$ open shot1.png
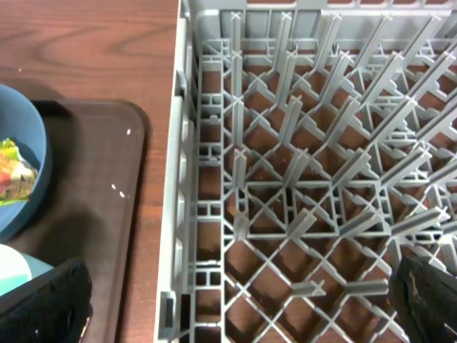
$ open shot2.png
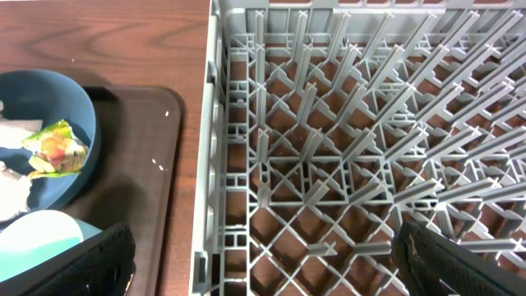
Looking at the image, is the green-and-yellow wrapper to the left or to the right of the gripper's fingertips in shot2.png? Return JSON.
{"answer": "left"}
